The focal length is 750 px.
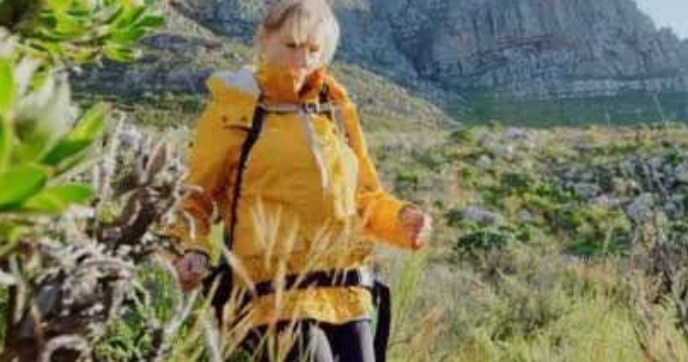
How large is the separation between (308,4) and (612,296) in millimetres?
3539

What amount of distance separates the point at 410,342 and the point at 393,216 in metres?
1.01

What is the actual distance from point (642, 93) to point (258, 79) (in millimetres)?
84740

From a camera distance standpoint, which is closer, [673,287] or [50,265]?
[50,265]

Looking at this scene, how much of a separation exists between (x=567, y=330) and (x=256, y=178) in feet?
8.02

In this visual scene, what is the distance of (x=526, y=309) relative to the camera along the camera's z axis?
15.8 feet

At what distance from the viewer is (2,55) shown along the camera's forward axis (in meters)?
0.74

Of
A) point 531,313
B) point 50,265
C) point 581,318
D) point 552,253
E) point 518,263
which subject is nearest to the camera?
point 50,265

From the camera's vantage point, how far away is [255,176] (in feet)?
7.13

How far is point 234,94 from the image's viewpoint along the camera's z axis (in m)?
2.26

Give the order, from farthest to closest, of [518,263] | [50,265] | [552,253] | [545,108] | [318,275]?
[545,108]
[552,253]
[518,263]
[318,275]
[50,265]

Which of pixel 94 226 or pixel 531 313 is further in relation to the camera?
pixel 531 313

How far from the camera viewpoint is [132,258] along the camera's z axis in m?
1.30

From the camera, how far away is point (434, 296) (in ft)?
16.4

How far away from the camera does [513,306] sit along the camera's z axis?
16.4ft

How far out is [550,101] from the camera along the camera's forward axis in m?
77.1

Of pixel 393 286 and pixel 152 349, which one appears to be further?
pixel 393 286

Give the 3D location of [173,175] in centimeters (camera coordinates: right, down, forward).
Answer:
(-29, -1, 128)

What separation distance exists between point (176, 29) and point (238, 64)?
12.4 meters

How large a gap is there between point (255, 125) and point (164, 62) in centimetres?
4849

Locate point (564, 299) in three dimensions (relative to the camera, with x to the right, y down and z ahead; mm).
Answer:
(1378, 743, 4737)

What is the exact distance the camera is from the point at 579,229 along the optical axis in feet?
38.6

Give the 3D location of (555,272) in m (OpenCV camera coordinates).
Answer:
(1.85, 0.80, 6.61)
